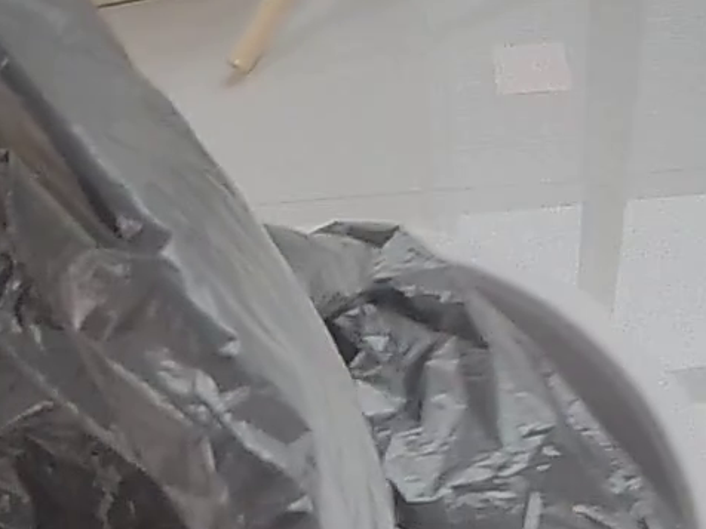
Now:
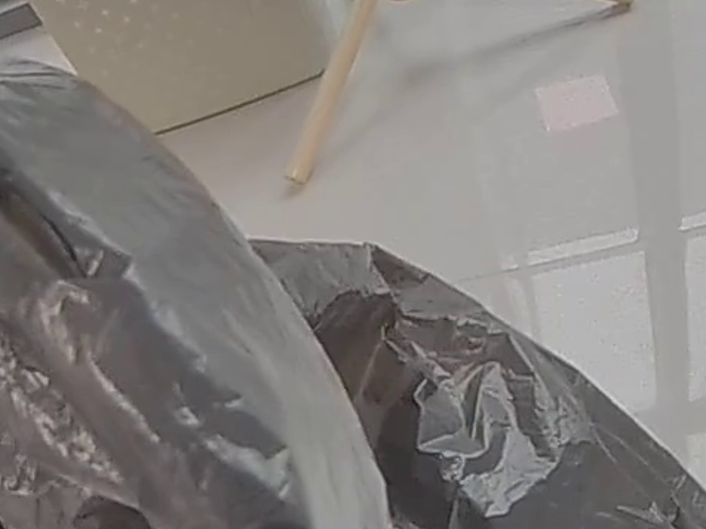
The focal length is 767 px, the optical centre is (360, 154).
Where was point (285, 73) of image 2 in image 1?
out of view
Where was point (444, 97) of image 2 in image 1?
[410, 4]
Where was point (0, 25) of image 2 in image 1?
out of view
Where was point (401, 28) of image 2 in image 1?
out of view
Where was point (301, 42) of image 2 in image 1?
out of view
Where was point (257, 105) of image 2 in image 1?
out of view
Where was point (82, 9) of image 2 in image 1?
out of view
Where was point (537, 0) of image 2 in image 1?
out of view
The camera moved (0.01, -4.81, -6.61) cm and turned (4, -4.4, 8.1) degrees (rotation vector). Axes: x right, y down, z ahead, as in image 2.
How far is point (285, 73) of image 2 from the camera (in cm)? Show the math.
Match in image 1: out of view, so can't triangulate
Depth ~ 100.5 cm
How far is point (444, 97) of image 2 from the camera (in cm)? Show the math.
Match in image 1: (410, 4)
Lens distortion: small
Without the rotation = (410, 4) rotated by (-4, 4.4, -8.1) degrees = (451, 48)
Shift in y = 48 - 97 = -49 px
Pixels from centre = 48 - 154 = -106 px
Depth = (focal length * move down - pixels from centre * move ahead) / shift = (767 * (-4.81) - (-106) * (-6.61)) / (-49) = (-3689.27 - 700.66) / (-49) = -4389.93 / (-49) = 89.6 cm
